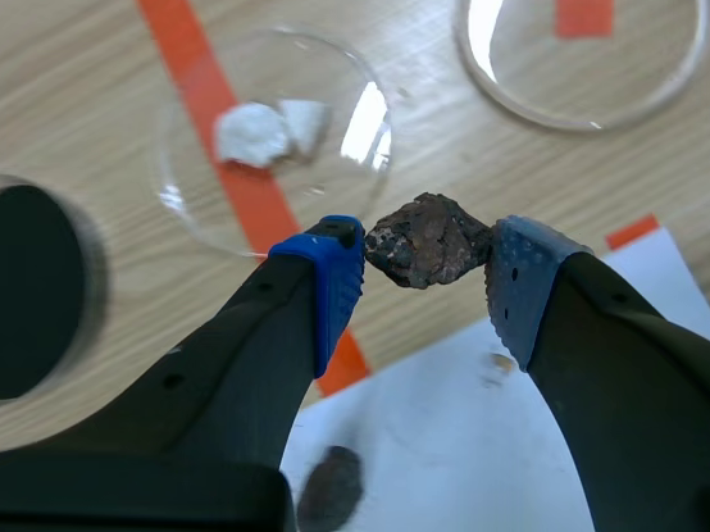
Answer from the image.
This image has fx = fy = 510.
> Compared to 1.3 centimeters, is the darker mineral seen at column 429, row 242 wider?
yes
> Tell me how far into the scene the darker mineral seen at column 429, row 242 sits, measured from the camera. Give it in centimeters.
about 14.4 centimeters
